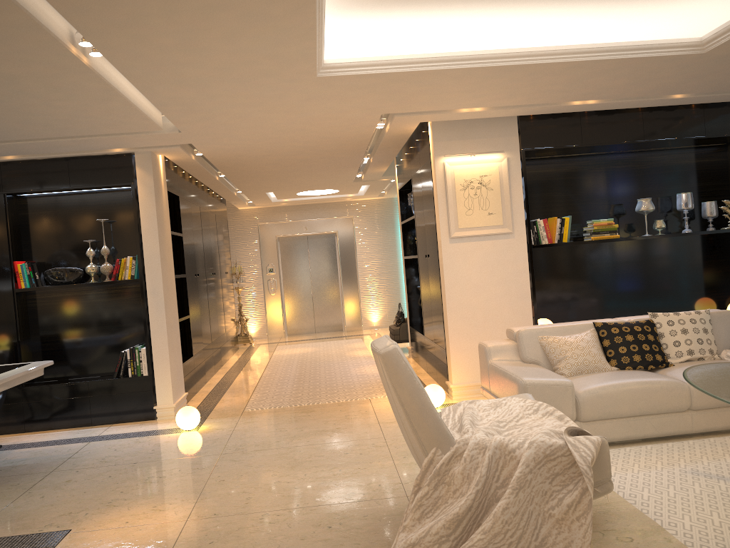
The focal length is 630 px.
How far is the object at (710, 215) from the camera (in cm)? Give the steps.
Edges: (708, 201), (711, 230)
Real span ≈ 31.1 cm
Span in the image = √((711 − 708)² + (230 − 201)²) = 29 px
Distance = focal length × real span ÷ span in the image = 630 × 31.1 ÷ 29 = 675.6 cm
